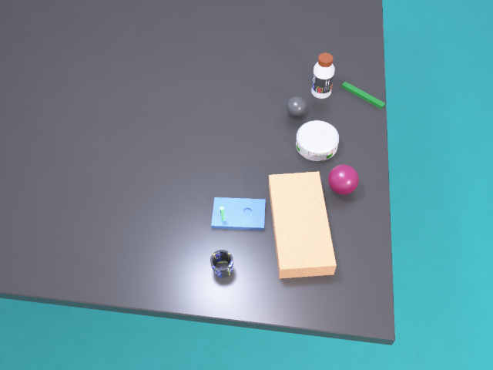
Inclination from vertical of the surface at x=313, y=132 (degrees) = 90
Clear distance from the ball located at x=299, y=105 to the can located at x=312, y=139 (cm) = 3
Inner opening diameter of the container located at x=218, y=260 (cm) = 3
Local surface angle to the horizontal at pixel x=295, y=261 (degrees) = 0
